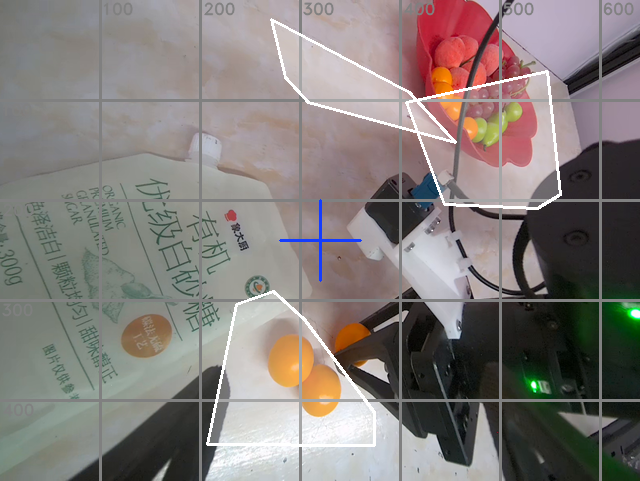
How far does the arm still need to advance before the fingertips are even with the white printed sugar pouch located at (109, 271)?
~0.076 metres.
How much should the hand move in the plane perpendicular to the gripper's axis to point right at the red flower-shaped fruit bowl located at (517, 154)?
Right by 0.247 metres, up by 0.001 metres.
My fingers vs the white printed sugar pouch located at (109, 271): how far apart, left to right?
Left by 0.148 metres.
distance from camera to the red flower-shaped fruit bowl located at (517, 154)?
~0.393 metres.
